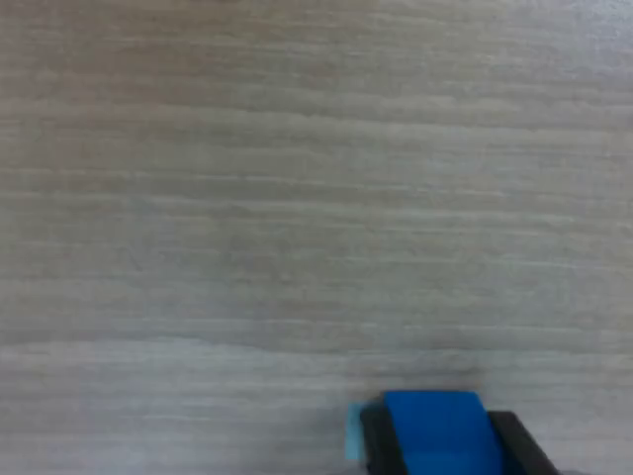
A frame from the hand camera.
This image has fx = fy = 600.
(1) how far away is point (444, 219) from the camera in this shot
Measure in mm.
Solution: Approximately 152 mm.
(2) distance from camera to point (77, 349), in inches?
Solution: Approximately 6.2 in.
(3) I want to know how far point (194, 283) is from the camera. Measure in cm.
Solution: Approximately 15.3 cm.
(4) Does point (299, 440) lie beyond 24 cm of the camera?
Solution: Nope.
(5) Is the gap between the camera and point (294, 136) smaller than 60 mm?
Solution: Nope.
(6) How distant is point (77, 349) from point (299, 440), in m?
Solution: Approximately 0.065 m.
